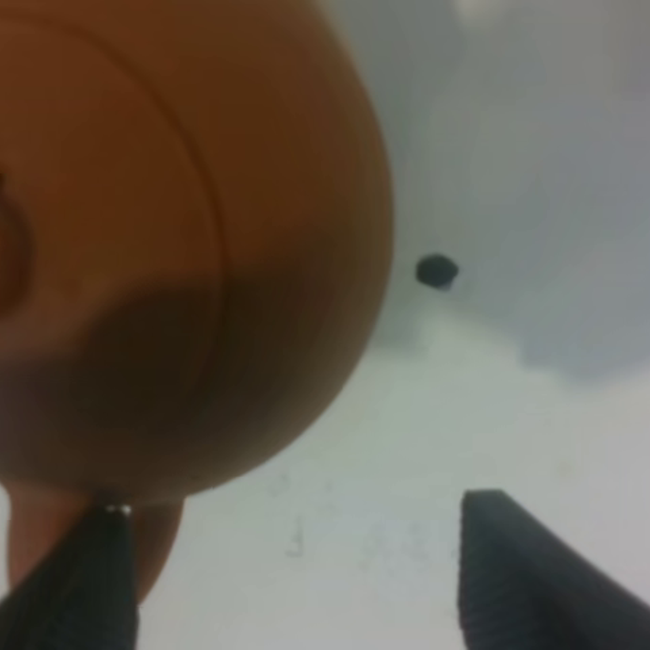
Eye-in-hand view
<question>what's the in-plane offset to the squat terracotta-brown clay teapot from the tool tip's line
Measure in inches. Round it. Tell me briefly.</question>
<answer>1 in to the left and 2 in up, then it's aligned.</answer>
